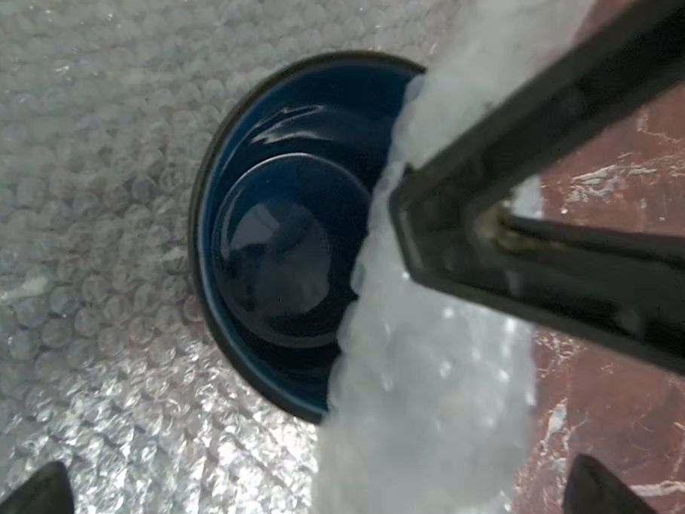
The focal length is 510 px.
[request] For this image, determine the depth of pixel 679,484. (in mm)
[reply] About 272 millimeters.
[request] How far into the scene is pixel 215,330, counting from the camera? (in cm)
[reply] 11.3 centimeters from the camera.
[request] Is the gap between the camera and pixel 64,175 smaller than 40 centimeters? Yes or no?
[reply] Yes.
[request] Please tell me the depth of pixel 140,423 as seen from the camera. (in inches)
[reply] About 7.4 inches from the camera.
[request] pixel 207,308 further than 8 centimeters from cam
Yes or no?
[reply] Yes.
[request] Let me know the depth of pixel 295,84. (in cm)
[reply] I'd estimate 12.3 centimeters.
